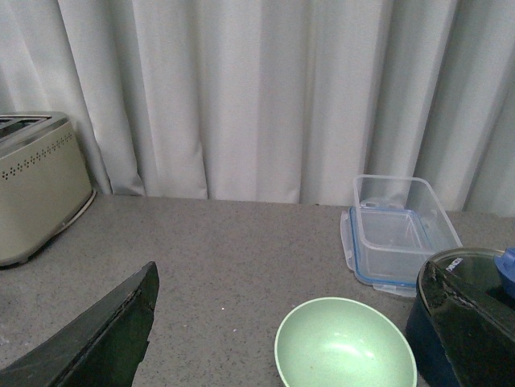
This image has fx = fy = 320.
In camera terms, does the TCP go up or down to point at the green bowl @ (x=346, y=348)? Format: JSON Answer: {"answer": "down"}
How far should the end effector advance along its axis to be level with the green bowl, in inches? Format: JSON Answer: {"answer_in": 5.9}
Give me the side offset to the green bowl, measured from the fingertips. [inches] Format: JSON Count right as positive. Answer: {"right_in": 3.6}
